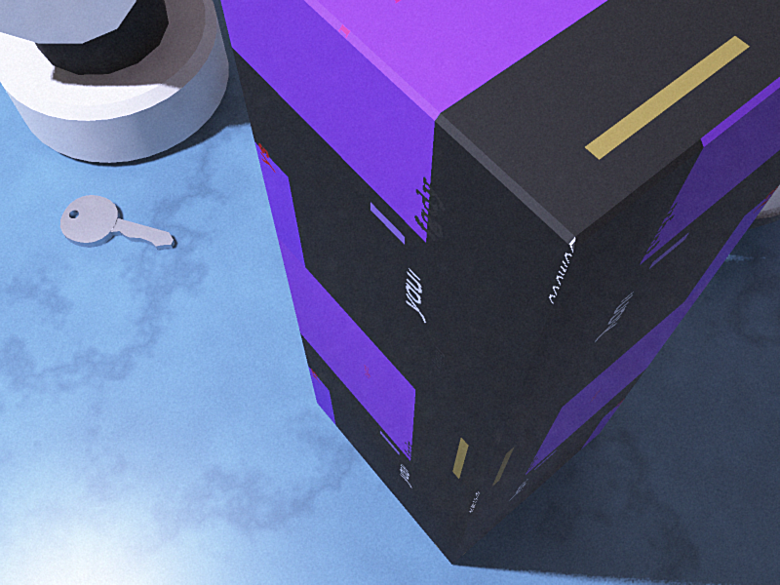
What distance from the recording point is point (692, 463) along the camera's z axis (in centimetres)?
28.8

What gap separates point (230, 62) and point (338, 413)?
0.183m

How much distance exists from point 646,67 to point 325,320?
122 millimetres

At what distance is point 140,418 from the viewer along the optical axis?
296 millimetres

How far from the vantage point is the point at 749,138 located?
0.109 m

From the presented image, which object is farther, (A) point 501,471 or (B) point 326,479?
(B) point 326,479

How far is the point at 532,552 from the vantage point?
0.274m

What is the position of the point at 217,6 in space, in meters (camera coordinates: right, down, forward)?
(-0.081, -0.135, 0.389)

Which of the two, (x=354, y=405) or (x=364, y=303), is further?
(x=354, y=405)

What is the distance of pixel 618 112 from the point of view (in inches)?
3.81

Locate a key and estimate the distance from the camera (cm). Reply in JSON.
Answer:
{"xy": [105, 224], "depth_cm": 32.9}

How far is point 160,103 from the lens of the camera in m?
0.323

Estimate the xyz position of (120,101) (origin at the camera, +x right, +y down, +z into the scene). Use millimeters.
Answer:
(-104, -73, 318)

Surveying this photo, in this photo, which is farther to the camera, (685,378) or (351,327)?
(685,378)

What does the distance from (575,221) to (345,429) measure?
20.2cm

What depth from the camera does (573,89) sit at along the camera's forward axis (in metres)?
0.098

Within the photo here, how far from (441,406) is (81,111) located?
0.716 ft

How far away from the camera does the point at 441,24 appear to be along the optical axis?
10.3cm
